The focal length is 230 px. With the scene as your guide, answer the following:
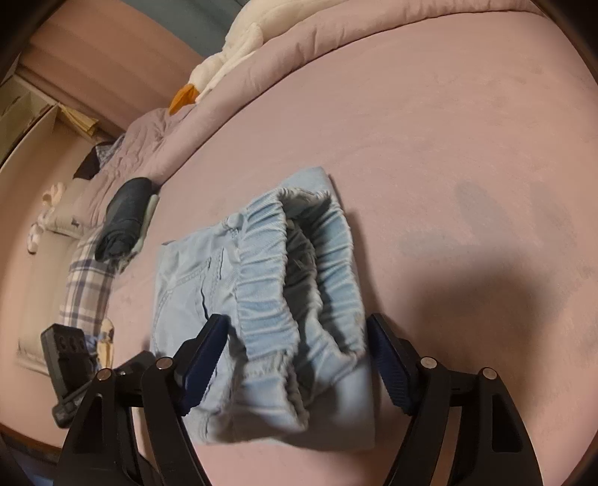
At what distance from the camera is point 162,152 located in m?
0.507

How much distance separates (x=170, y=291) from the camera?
19.9 cm

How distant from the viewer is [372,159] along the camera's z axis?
0.156m

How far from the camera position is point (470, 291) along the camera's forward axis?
86mm

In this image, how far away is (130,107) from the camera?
948 millimetres

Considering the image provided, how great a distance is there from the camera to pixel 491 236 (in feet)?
0.286

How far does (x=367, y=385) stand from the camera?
0.292 feet

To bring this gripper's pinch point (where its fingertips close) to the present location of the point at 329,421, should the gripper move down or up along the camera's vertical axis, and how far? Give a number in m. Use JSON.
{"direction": "down", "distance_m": 0.042}

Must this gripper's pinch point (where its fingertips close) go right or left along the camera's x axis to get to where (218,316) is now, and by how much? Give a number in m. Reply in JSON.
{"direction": "left", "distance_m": 0.040}

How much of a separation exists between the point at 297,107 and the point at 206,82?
1.719 ft

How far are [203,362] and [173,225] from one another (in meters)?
0.357

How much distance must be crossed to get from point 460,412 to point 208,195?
36.3cm

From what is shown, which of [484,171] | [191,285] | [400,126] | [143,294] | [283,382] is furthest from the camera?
[143,294]

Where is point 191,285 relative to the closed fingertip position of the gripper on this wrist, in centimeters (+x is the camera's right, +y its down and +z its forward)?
(-9.0, -0.9, 4.9)

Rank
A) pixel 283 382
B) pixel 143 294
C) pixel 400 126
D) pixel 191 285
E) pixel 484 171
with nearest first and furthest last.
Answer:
pixel 283 382 → pixel 484 171 → pixel 400 126 → pixel 191 285 → pixel 143 294

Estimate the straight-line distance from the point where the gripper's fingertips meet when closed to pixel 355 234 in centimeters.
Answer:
6.0

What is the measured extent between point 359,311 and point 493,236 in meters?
0.082

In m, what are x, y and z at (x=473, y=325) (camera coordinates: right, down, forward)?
(0.082, 0.034, 0.079)

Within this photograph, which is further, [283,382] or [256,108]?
[256,108]

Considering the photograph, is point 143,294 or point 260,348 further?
point 143,294

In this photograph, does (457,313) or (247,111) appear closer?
(457,313)

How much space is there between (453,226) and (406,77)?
0.613 feet

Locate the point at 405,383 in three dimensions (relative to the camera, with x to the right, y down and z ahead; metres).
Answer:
(0.038, 0.046, 0.064)

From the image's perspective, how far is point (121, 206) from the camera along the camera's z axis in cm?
47.0

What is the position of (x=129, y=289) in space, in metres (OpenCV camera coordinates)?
(-0.394, 0.087, 0.431)

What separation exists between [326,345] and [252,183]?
20.9cm

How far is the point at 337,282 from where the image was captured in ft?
0.359
